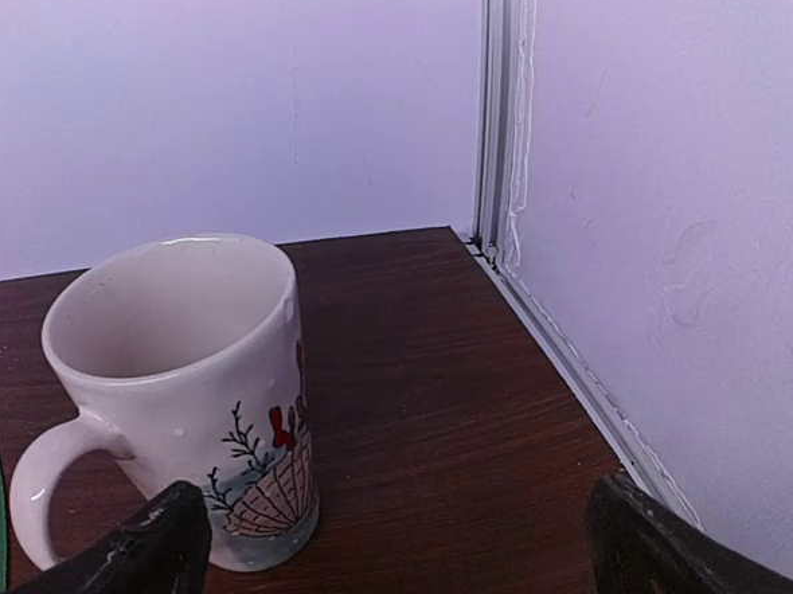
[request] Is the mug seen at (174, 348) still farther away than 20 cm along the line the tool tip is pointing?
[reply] No
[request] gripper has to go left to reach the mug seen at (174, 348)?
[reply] Yes
